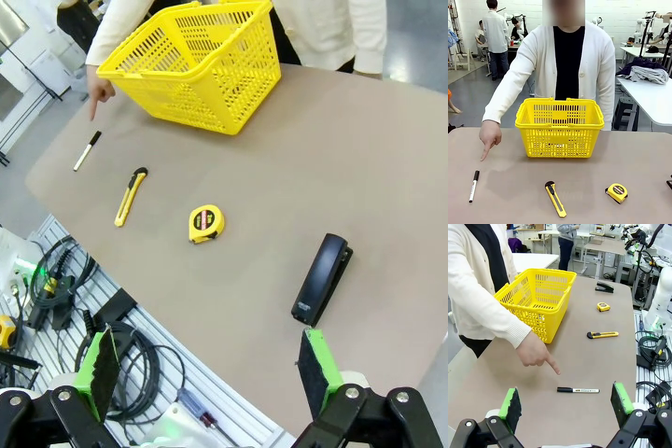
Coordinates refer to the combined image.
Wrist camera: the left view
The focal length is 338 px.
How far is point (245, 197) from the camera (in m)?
0.56
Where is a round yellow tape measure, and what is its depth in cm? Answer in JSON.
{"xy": [205, 222], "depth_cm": 54.6}
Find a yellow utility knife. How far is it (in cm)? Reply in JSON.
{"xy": [129, 198], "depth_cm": 68.8}
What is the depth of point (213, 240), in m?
0.55
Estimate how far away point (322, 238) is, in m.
0.46
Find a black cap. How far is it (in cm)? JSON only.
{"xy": [96, 137], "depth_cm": 89.9}
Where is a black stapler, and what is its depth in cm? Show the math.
Pixel: (321, 277)
Opposite edges: (302, 322), (342, 237)
Apparent size = √((342 − 302)² + (322 − 237)²) = 94 px
True size ≈ 11.5 cm
Distance from the camera = focal length × true size / apparent size = 338 × 11.5 / 94 = 41.4 cm
